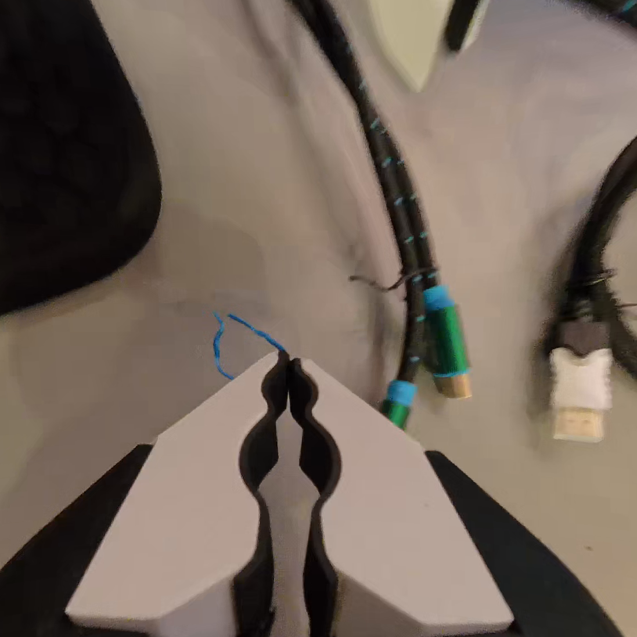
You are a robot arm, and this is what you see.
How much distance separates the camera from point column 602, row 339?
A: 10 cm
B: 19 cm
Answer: B
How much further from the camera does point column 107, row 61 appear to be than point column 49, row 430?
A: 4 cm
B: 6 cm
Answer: A
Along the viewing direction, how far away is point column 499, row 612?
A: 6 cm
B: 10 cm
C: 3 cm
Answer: A
